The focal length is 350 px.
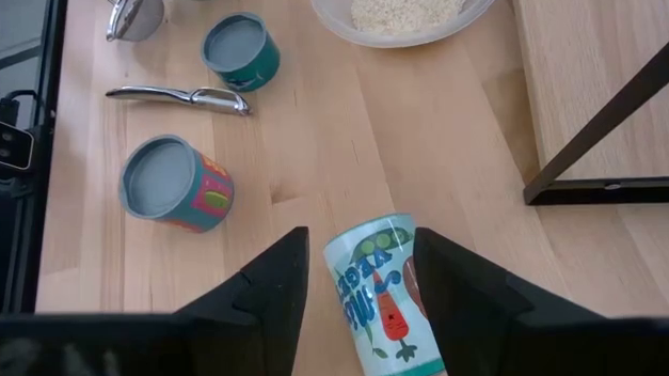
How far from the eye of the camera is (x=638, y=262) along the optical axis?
216mm

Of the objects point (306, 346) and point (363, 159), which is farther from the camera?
point (363, 159)

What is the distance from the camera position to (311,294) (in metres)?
0.254

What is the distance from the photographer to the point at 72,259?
0.309m

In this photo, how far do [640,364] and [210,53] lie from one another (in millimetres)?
340

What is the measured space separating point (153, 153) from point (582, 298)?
0.312 m

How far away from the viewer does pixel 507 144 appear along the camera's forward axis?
0.841 ft

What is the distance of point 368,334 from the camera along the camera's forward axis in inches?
7.24

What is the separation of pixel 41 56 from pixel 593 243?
580mm

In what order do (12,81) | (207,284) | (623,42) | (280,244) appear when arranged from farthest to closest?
1. (12,81)
2. (207,284)
3. (623,42)
4. (280,244)

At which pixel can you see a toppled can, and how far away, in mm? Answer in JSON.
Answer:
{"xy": [382, 297], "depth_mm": 184}

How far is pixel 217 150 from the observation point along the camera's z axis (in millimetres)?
312

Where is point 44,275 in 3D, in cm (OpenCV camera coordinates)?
(-26.2, 7.9, 31.0)

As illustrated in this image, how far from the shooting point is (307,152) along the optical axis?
0.291 metres

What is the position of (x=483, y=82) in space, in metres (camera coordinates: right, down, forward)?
(0.119, -0.084, 0.276)

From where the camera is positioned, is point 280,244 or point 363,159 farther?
point 363,159

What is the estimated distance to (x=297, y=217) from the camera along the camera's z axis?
10.81 inches

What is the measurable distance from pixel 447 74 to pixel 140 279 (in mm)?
307
